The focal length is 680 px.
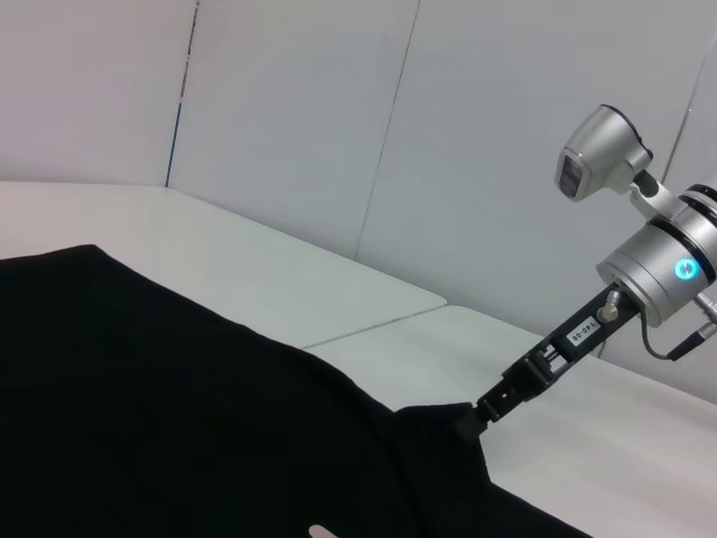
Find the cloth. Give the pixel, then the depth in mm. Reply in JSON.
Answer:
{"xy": [168, 426], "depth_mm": 428}

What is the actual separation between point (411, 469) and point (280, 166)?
66.2 centimetres

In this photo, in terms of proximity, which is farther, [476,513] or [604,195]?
[604,195]

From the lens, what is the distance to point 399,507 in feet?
1.306

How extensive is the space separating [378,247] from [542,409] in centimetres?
40.1

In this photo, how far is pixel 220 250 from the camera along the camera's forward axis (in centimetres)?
85.2

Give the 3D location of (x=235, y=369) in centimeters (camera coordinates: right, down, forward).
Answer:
(-9.0, 7.5, 53.1)

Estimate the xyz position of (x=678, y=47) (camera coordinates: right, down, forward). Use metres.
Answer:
(0.353, -0.243, 0.744)

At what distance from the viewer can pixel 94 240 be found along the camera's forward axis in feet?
2.496

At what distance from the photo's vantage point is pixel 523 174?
33.30 inches

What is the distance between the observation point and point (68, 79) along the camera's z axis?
0.928 m

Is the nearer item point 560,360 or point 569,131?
point 560,360

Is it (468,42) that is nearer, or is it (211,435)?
(211,435)

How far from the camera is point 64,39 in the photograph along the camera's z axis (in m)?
0.905

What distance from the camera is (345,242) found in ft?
3.246

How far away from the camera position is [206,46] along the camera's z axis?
1.039 metres

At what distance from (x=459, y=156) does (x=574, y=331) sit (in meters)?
0.467

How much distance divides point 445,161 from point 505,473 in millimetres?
497
